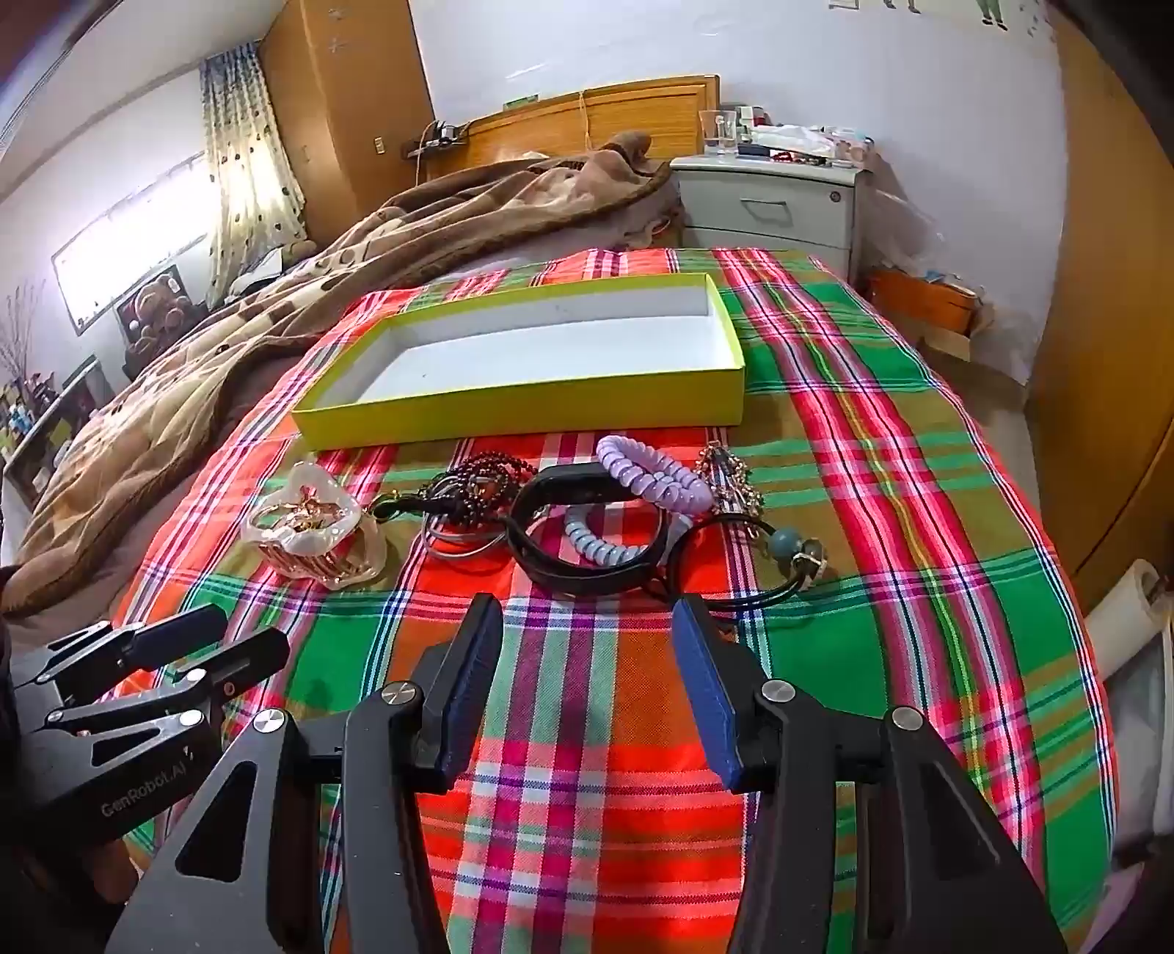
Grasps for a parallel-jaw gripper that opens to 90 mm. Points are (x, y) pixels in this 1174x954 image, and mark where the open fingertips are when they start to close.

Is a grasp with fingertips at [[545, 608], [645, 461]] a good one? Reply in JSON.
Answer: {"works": true}

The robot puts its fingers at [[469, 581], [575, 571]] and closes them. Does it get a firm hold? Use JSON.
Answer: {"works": false, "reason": "finger_hits_object"}

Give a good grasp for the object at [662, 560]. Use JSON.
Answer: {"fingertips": [[501, 526], [721, 509]]}

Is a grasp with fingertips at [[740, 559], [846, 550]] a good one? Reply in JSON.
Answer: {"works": true}

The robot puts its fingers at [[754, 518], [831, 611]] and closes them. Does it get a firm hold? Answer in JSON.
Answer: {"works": true}

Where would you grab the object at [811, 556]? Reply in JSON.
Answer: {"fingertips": [[768, 513], [823, 622]]}

